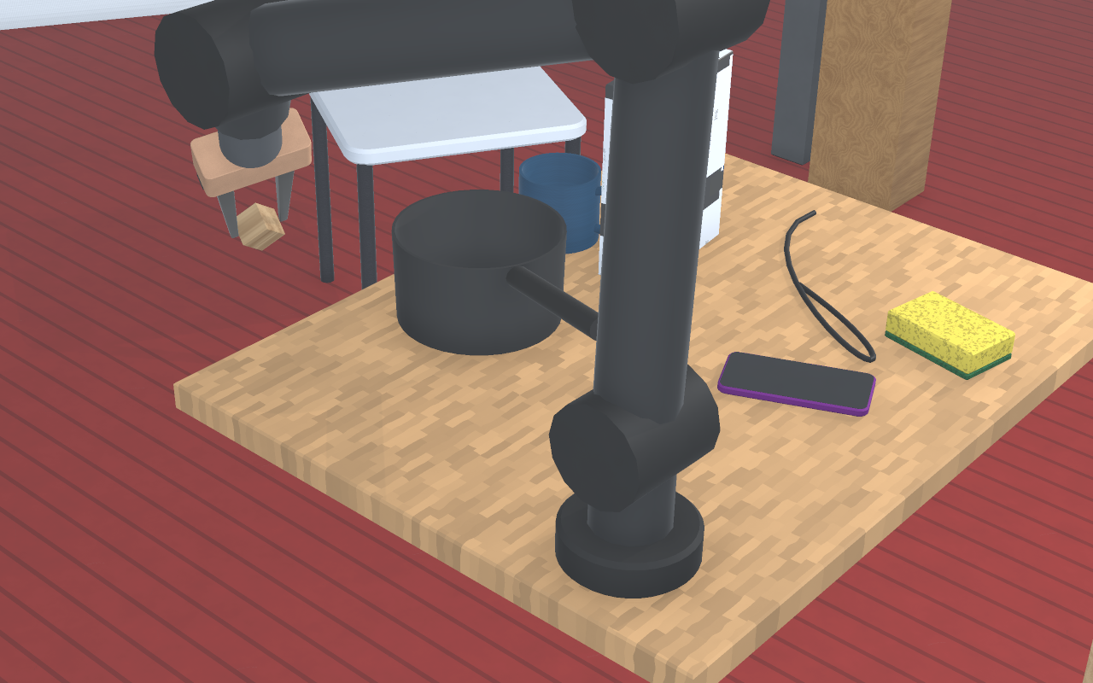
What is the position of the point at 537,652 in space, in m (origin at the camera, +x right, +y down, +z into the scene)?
(-0.013, 0.457, 2.520)

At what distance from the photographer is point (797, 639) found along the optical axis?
2.557 m

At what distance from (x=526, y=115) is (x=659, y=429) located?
1.838 m

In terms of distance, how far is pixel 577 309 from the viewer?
1487 millimetres

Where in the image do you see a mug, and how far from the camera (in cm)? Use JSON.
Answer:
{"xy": [569, 198], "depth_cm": 179.2}

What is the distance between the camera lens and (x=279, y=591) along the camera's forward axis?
8.627ft

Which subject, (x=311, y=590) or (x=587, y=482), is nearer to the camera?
(x=587, y=482)

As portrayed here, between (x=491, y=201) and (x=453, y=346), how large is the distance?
0.180m

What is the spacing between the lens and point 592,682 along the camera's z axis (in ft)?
8.095

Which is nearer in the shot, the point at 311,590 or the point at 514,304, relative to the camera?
the point at 514,304

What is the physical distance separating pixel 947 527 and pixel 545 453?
57.67 inches

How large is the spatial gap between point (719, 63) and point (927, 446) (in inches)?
18.20

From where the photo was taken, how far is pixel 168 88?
4.308 ft

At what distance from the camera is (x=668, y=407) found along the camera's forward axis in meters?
1.280

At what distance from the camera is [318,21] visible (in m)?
1.239

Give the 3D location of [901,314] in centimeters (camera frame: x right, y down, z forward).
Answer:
(34.5, -2.6, 166.8)

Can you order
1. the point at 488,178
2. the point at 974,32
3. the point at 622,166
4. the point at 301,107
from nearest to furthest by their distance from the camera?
the point at 622,166 → the point at 488,178 → the point at 301,107 → the point at 974,32

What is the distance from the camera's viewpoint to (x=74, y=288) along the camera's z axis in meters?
3.421
